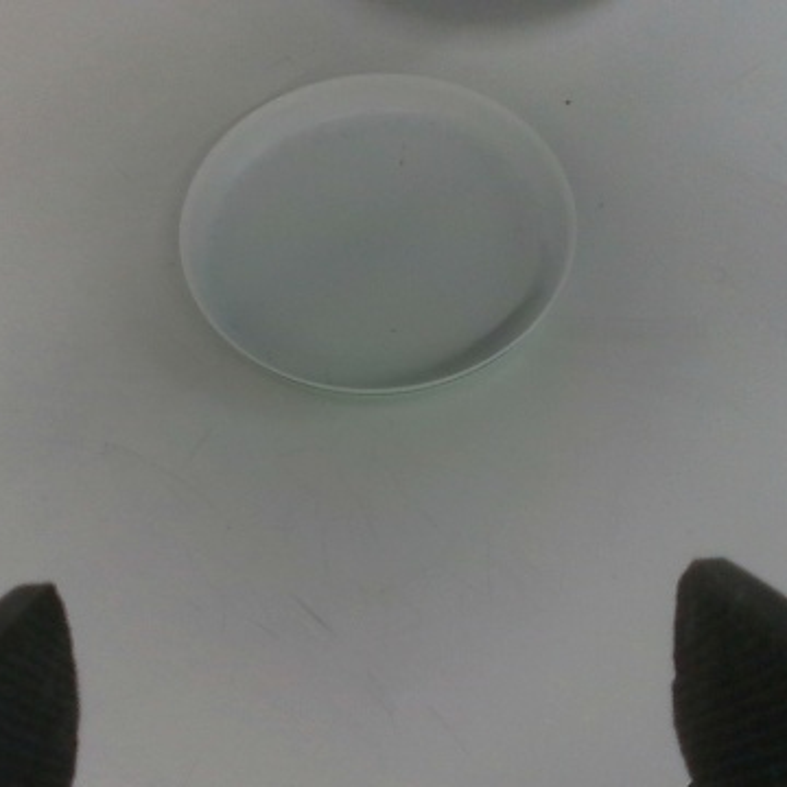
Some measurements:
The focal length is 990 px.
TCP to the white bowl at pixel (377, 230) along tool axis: 39.5 centimeters
